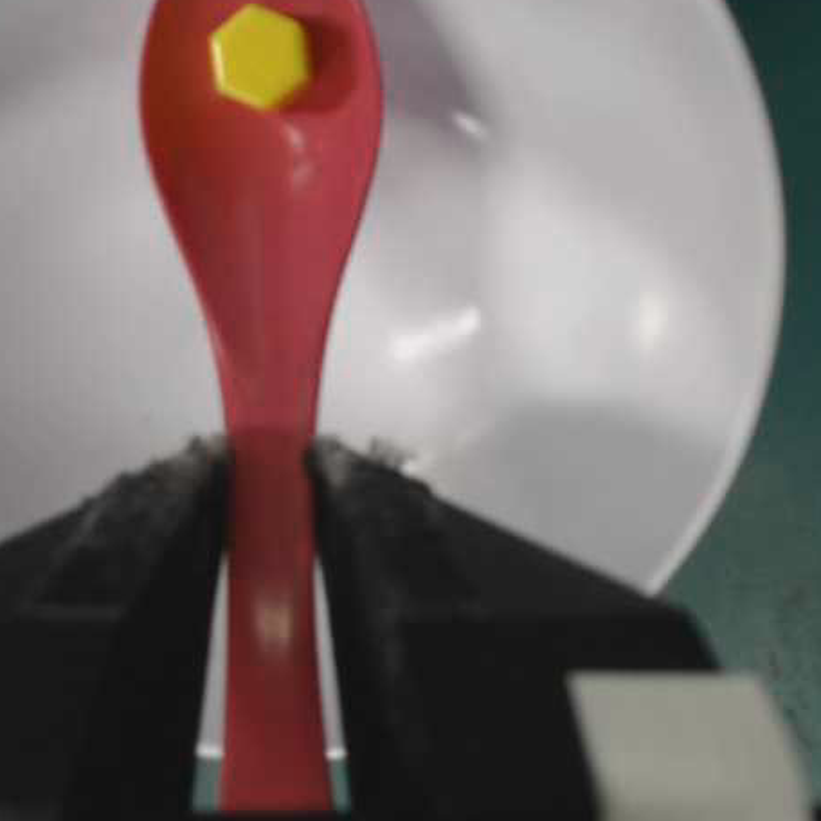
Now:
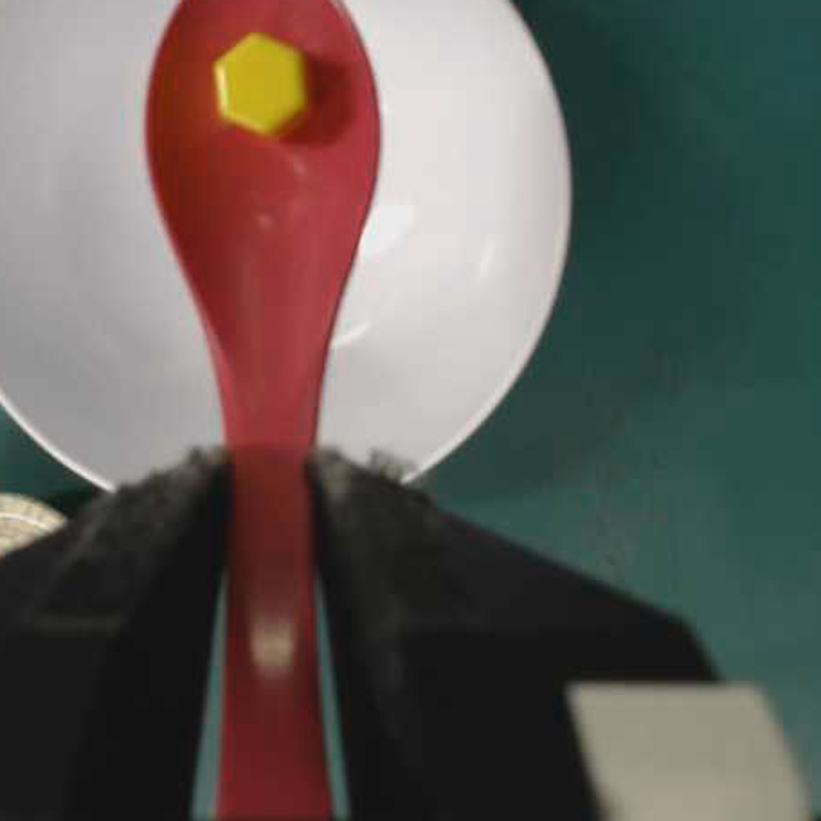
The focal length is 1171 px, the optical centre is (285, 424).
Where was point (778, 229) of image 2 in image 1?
out of view
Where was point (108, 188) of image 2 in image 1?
[39, 275]
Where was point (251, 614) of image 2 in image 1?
moved
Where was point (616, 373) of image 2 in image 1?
[792, 514]
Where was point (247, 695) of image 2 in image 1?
moved
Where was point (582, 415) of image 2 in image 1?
[740, 571]
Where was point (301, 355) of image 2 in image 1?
moved
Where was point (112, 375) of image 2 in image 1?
hidden
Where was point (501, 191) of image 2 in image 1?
[631, 288]
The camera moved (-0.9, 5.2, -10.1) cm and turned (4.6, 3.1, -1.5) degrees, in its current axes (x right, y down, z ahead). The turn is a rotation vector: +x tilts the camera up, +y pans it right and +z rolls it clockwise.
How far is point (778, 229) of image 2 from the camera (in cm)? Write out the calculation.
Same point in image 1: out of view, so can't triangulate
Depth by eye ≈ 31.5 cm
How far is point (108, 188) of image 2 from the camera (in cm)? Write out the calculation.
Same point in image 1: (39, 275)
Lens distortion: small
Corrected for the turn = (39, 275) rotated by (-4.6, -3.1, 1.5) degrees = (-23, 361)
Shift in y = 361 - 188 = 173 px
Pixels from centre = 361 - 424 = -63 px
Depth = (focal length * move down - pixels from centre * move ahead) / shift = (1171 * 5.2 - (-63) * (-10.1)) / 173 = (6089.2 - 636.3) / 173 = 5452.9 / 173 = 31.5 cm
